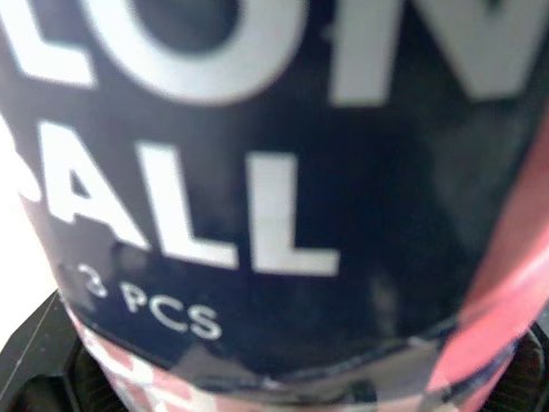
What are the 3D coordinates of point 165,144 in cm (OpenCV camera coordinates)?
(-0.9, -0.5, 3.8)

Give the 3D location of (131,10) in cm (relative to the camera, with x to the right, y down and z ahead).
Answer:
(-1.1, -1.5, 3.2)

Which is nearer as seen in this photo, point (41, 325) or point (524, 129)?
point (524, 129)

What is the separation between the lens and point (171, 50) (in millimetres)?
34

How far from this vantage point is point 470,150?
0.120 ft

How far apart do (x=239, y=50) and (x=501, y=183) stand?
0.084 ft

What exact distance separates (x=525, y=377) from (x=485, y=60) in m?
0.050

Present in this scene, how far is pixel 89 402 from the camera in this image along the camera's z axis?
0.208 ft

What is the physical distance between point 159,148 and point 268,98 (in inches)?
0.44

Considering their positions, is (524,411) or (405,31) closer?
(405,31)

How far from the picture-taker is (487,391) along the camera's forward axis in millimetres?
62

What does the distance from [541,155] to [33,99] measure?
0.046 metres

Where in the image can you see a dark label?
[270, 130]

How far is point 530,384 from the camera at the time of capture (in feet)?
0.205

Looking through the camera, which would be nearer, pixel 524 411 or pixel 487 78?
pixel 487 78

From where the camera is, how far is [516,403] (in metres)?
0.065

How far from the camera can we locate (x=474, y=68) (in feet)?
0.108

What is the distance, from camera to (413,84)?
0.034m
